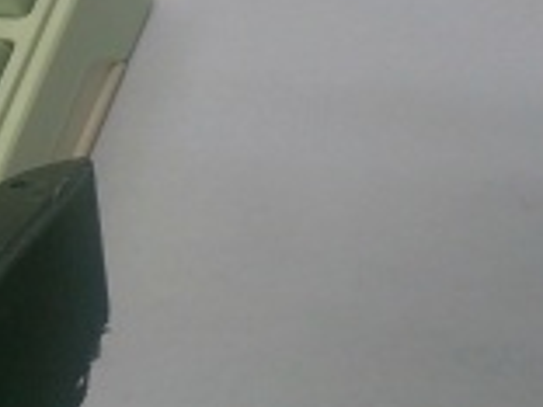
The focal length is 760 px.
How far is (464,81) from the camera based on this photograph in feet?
0.606

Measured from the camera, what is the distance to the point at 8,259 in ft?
0.252

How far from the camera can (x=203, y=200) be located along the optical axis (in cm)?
18.0

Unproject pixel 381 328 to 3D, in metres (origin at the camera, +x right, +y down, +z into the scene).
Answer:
(0.023, 0.026, 0.155)

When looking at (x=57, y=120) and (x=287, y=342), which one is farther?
(x=57, y=120)

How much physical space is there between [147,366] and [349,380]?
4.2cm

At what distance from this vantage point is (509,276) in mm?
156

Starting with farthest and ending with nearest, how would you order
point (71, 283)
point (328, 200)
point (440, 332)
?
point (328, 200) → point (440, 332) → point (71, 283)

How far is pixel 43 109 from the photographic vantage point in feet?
0.570

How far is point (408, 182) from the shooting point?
17.2cm

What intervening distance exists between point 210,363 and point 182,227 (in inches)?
1.35

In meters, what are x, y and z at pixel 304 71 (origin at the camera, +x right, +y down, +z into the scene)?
(0.009, -0.034, 0.195)

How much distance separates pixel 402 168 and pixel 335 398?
0.183ft

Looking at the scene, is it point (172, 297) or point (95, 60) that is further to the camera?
point (95, 60)

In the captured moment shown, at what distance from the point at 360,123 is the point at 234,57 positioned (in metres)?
0.041

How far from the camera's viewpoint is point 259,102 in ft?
0.632

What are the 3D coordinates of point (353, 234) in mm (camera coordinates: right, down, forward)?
(18, 7, 168)

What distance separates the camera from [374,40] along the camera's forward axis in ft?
0.646

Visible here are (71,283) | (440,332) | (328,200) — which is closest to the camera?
(71,283)

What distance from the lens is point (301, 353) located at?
0.156 metres

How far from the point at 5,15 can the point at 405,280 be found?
4.35 inches

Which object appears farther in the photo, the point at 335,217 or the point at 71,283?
the point at 335,217

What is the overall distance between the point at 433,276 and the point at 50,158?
9.0 centimetres
